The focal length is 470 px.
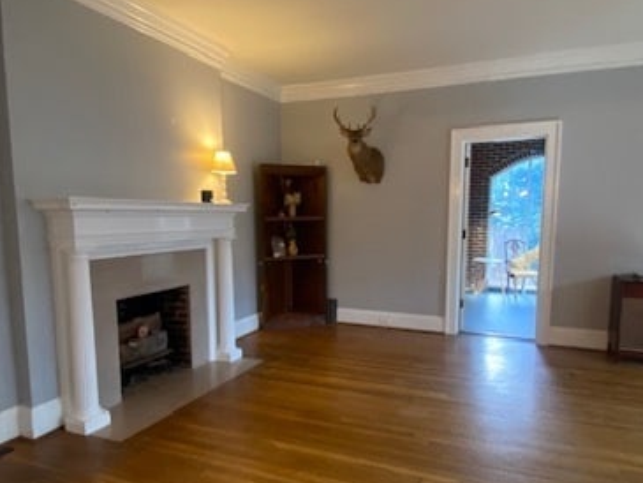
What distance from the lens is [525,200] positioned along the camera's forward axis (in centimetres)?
820

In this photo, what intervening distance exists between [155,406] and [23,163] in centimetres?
170

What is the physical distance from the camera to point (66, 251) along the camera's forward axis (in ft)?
9.11

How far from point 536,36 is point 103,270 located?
12.4ft

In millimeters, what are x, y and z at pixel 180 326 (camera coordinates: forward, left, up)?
(3975, 1184, -733)

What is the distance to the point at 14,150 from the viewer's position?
8.81 ft

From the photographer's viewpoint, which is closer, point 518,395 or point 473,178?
point 518,395

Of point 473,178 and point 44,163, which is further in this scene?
point 473,178

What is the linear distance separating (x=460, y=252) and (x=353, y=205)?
1.32 metres

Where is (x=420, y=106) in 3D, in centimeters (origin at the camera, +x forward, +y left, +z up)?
(500, -104, 140)

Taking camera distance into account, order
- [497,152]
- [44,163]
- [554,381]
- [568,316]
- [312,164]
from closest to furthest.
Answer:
[44,163]
[554,381]
[568,316]
[312,164]
[497,152]

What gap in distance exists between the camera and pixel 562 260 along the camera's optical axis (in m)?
4.46

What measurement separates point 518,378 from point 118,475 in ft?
9.49

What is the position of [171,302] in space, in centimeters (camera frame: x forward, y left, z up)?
(398, 125, -52)

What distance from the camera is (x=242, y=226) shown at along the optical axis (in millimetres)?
5049

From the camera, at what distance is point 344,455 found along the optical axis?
8.14 ft

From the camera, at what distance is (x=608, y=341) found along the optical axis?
13.9ft

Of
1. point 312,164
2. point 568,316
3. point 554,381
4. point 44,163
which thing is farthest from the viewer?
point 312,164

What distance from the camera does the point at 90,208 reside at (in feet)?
9.04

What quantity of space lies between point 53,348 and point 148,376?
98 cm

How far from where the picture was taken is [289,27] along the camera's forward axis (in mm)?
3783

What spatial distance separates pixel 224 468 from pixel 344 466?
2.04 feet

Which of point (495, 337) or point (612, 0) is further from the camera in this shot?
point (495, 337)
